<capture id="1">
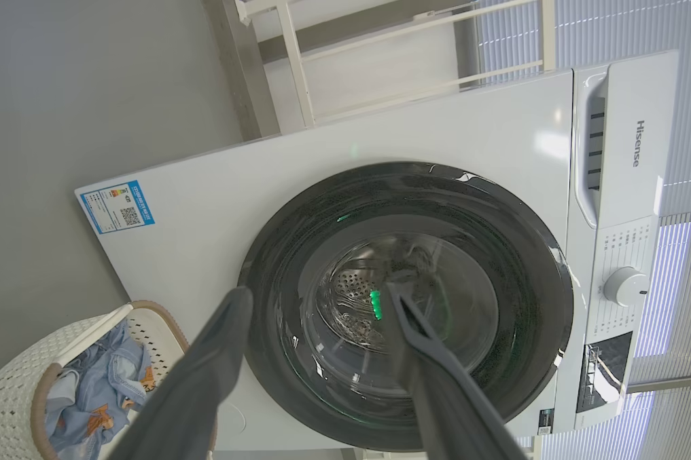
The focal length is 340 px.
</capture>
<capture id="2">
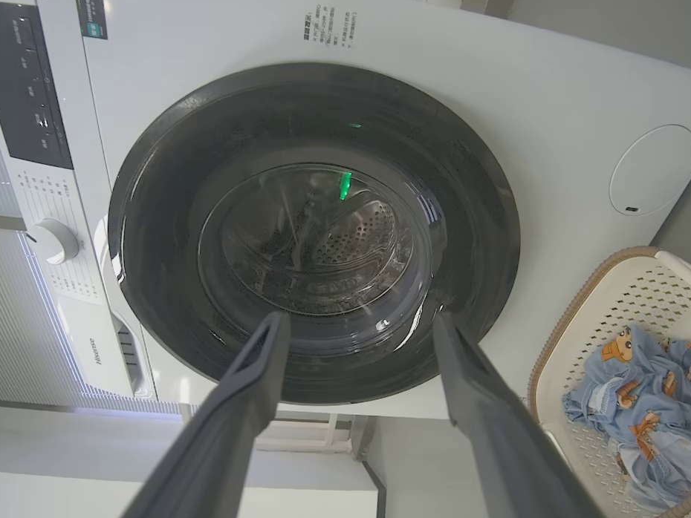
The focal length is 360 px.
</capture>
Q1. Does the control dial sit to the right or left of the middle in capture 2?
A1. left

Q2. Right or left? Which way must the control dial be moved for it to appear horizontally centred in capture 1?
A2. left

